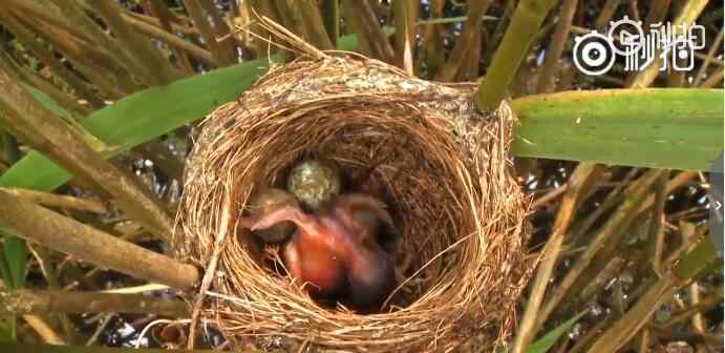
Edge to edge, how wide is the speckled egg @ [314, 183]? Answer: 0.014 m
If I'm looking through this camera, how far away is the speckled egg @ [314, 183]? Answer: 0.332 m
